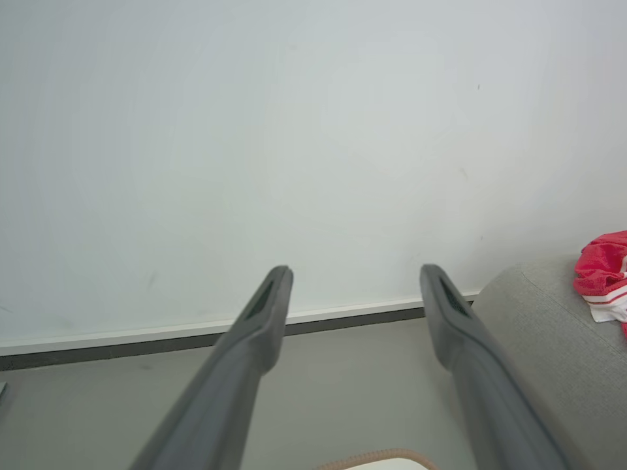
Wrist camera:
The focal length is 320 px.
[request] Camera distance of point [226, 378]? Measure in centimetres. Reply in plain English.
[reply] Its depth is about 6.9 centimetres.
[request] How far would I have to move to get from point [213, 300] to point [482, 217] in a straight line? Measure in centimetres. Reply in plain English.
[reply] I'd say 65.5 centimetres.
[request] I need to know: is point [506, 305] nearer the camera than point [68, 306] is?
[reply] Yes.
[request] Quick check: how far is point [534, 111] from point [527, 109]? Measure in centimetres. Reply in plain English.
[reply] Looks like 2.1 centimetres.
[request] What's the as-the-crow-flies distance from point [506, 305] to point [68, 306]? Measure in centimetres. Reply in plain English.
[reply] ~80.1 centimetres
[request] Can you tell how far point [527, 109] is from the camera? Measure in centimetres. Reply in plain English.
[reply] I'd estimate 62.9 centimetres.
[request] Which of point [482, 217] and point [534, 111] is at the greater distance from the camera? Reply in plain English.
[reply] That's point [482, 217].
